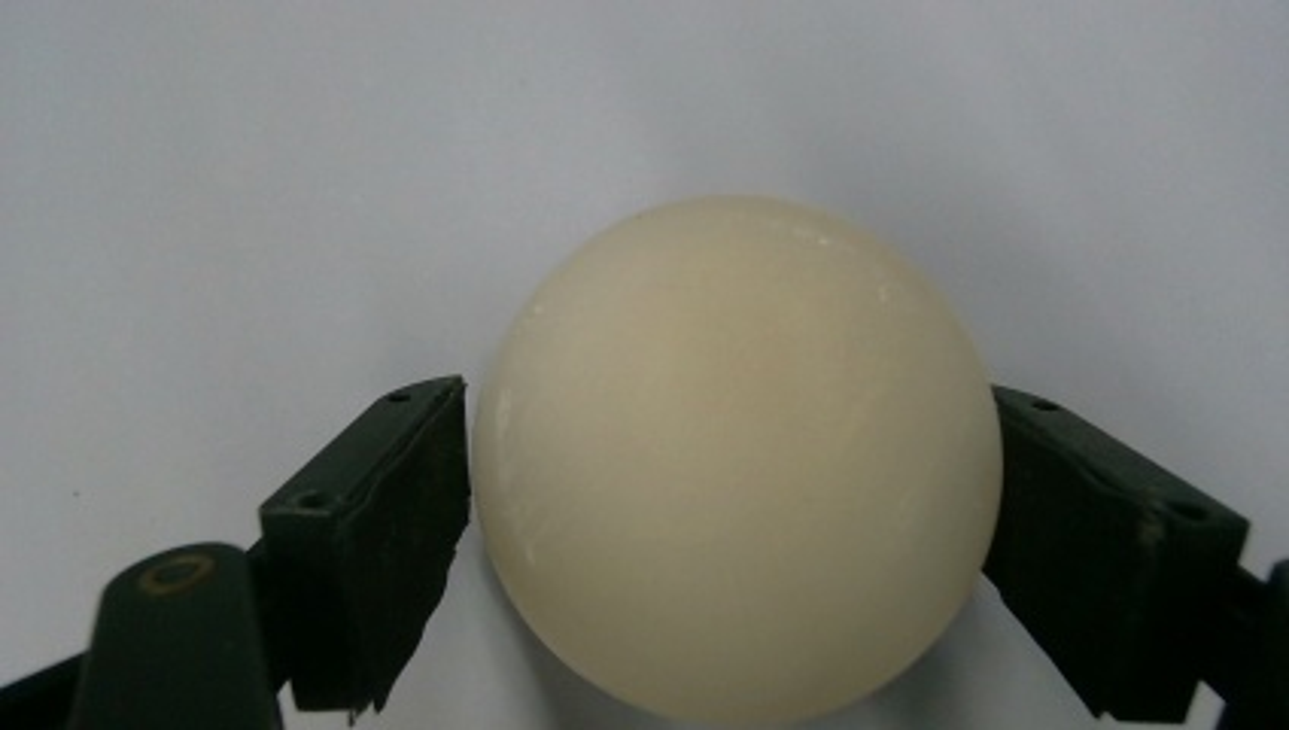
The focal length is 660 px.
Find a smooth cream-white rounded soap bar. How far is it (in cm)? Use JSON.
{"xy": [740, 451], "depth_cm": 6.8}
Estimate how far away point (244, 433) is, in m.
0.113
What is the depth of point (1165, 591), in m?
0.062
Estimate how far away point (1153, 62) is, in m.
0.122
